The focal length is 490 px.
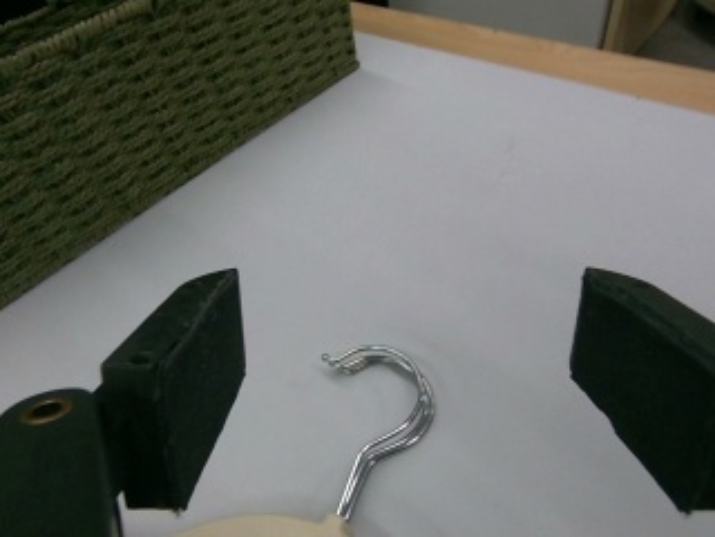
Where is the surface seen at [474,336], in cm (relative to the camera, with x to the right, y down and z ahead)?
(5.8, 3.4, 24.0)

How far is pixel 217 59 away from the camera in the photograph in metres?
0.337

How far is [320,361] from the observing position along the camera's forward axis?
0.805 feet

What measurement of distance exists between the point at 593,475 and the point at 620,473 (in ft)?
0.034

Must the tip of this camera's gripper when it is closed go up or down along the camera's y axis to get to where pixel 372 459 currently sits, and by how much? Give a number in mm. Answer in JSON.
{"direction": "down", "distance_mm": 76}

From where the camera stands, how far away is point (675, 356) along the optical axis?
7.3cm

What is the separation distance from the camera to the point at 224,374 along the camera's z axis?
0.294ft

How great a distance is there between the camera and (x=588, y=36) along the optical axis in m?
1.301

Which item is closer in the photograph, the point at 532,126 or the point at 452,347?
the point at 452,347

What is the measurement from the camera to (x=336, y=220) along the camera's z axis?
0.311m

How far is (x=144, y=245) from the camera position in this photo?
1.063 feet

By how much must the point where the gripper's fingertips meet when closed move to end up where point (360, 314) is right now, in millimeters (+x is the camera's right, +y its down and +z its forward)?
(-9, 18, 148)

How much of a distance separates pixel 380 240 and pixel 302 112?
6.61 inches

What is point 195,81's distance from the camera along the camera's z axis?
332 mm

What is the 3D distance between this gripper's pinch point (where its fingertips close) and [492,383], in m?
0.130

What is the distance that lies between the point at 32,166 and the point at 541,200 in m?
0.301

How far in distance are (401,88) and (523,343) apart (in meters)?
0.258

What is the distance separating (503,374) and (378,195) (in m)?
0.147

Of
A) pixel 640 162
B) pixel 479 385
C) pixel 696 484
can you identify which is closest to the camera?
pixel 696 484

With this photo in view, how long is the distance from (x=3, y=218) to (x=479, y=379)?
279mm

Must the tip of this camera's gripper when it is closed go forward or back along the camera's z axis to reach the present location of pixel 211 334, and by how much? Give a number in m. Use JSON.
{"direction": "back", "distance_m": 0.027}

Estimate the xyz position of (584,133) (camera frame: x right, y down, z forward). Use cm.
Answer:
(15.6, -9.3, 32.9)

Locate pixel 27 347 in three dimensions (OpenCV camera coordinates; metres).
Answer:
(-0.189, 0.046, 0.280)

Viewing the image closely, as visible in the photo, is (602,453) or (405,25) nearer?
(602,453)

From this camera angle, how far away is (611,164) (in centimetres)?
30.5

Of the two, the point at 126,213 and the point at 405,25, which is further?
the point at 405,25

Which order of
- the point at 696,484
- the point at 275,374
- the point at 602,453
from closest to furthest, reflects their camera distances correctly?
the point at 696,484, the point at 602,453, the point at 275,374
